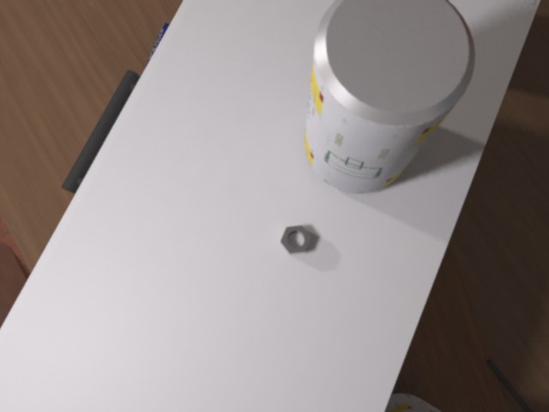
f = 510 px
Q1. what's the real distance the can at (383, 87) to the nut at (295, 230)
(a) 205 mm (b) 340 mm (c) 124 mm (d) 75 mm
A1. (c)

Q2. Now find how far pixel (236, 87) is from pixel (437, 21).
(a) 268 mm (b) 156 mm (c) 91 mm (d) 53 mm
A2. (b)

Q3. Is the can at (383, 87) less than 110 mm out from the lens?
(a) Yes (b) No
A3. (b)

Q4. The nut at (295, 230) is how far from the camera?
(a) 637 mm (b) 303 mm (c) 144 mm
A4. (b)

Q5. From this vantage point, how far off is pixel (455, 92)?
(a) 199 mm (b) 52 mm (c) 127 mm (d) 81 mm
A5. (a)

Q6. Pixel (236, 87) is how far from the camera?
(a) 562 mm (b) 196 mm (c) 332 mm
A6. (c)

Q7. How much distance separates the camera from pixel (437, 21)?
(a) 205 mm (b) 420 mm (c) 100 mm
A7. (a)

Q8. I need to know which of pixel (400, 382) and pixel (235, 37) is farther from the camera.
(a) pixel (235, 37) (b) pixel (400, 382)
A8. (b)

